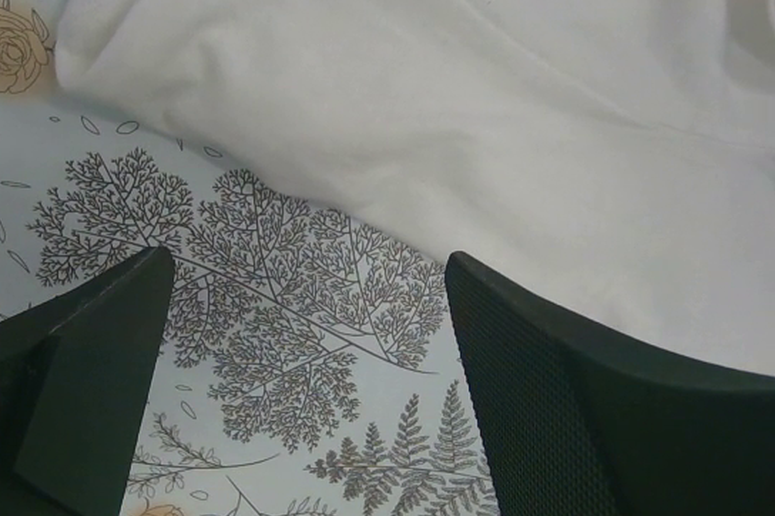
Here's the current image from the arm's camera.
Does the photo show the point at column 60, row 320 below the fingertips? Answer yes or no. Yes.
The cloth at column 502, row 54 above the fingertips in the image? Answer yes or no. Yes.
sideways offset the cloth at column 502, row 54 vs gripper Right: 0.070 meters.
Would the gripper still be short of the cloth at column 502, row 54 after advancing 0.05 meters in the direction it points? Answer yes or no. Yes.
